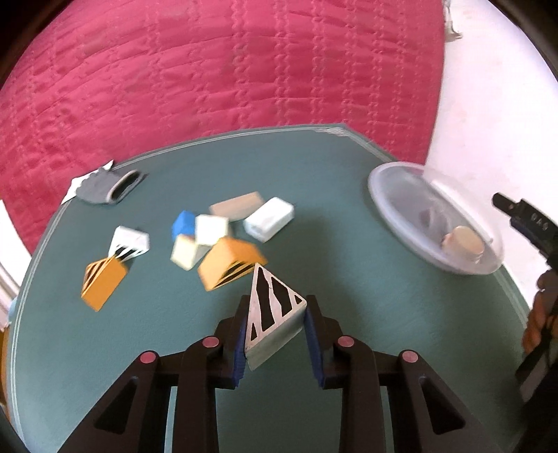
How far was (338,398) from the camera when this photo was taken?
120 mm

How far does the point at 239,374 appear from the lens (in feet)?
0.23

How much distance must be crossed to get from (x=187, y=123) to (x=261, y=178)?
301 mm

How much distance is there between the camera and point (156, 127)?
0.40 metres

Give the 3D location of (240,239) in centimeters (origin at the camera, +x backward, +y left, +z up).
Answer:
(-22.6, 4.3, 0.5)

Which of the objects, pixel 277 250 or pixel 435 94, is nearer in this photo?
pixel 277 250

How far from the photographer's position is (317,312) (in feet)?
0.32

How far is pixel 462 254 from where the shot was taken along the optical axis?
0.617 ft

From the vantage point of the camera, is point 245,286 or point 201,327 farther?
point 245,286

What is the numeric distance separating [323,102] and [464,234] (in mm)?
496

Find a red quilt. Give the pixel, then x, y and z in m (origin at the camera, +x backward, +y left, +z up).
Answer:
(209, 70), at (-0.355, 0.166, 0.405)

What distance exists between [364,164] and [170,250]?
34.8cm

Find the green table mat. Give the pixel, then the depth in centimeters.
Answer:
(366, 331), 15.5 centimeters

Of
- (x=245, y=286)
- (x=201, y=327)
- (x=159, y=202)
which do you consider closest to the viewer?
(x=201, y=327)

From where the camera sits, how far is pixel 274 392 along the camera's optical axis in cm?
12.4

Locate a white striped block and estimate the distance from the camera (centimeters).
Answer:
(129, 242), 19.9 centimeters

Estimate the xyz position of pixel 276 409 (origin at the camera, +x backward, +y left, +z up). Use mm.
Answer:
(-116, 3, -113)

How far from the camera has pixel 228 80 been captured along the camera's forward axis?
38.9cm

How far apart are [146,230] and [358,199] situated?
28.6 cm

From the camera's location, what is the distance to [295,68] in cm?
40.8
